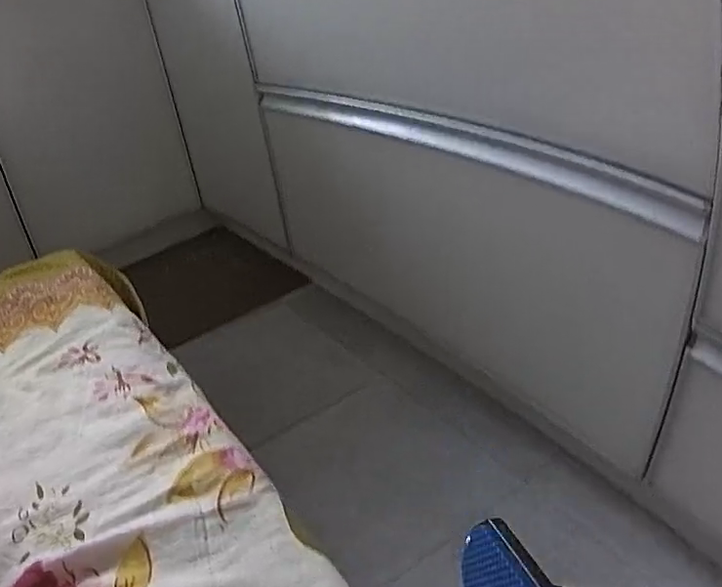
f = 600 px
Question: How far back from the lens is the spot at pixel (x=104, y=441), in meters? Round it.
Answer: 0.41

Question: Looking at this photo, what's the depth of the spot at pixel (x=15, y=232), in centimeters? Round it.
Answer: 111

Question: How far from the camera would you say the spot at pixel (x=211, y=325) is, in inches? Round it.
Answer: 43

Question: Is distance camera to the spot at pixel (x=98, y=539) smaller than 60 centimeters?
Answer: yep

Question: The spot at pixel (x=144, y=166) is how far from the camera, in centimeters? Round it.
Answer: 125

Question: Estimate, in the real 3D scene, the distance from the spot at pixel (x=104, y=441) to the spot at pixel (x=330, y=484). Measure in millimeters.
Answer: 404

